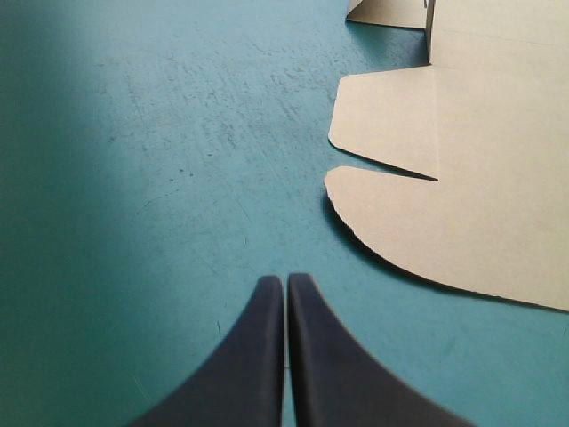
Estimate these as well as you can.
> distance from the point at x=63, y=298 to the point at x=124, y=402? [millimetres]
86mm.
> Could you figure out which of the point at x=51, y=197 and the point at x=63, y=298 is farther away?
The point at x=51, y=197.
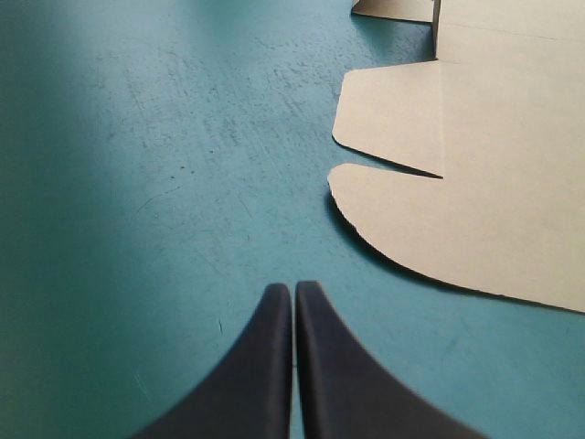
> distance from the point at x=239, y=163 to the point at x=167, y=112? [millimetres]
100mm.
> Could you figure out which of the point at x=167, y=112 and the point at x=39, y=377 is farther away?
The point at x=167, y=112.
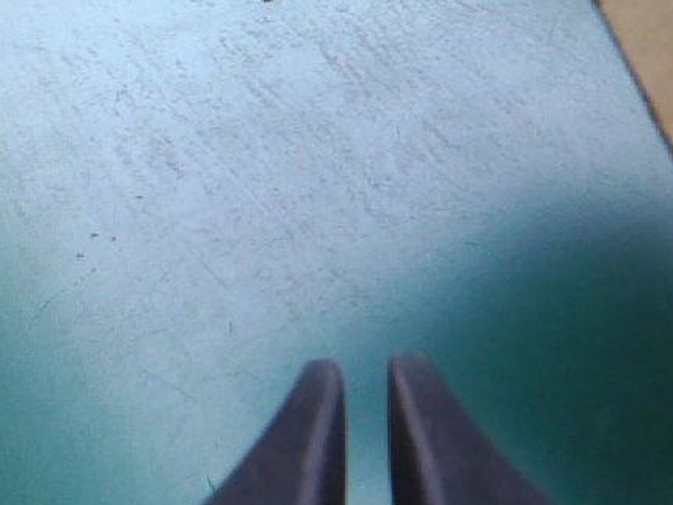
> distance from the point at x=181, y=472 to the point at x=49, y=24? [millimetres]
349mm.
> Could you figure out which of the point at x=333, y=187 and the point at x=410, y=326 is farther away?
The point at x=333, y=187.
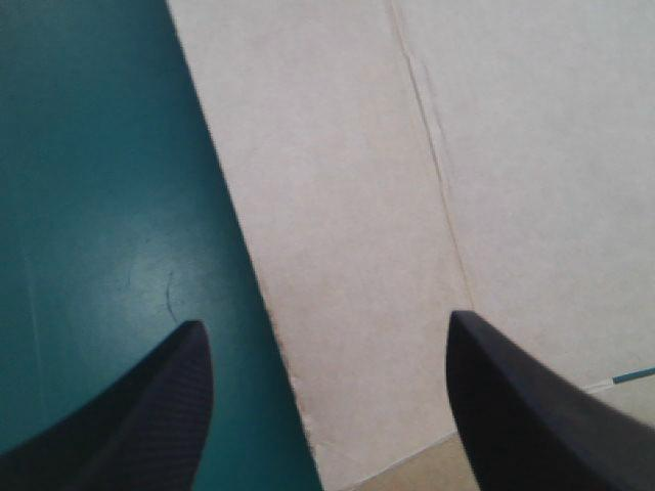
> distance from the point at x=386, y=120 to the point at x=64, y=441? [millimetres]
203mm.
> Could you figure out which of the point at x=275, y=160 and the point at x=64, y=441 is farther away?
The point at x=275, y=160.
